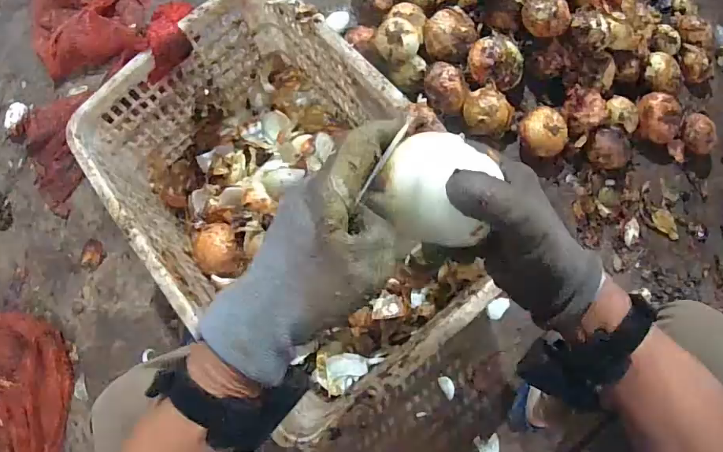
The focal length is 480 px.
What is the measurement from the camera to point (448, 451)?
2.283ft

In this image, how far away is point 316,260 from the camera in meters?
0.25

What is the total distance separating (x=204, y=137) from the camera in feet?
2.56

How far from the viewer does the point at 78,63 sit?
0.86 m

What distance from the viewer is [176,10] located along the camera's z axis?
2.006 feet

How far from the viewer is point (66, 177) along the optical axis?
82.3 centimetres

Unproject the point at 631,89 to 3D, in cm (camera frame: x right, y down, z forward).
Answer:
(49.8, -25.2, 76.6)

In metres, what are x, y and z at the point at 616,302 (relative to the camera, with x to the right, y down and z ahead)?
(0.168, 0.050, 0.283)

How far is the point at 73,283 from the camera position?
784mm

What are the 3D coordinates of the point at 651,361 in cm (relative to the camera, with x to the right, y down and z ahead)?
(19.2, 8.9, 26.9)

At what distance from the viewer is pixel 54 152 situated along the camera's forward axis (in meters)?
0.83

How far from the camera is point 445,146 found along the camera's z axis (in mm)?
280

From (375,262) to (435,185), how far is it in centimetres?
5.7
